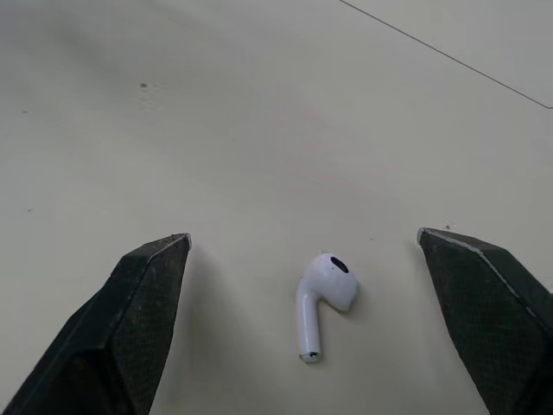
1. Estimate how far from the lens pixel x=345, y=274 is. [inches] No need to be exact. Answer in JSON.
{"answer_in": 4}
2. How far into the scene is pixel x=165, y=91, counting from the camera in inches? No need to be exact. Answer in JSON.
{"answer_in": 6}
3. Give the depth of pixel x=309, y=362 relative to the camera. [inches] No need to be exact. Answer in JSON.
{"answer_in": 4}
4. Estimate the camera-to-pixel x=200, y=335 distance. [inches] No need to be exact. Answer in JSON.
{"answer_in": 4}
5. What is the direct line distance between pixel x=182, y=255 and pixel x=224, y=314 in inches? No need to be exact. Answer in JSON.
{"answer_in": 1}
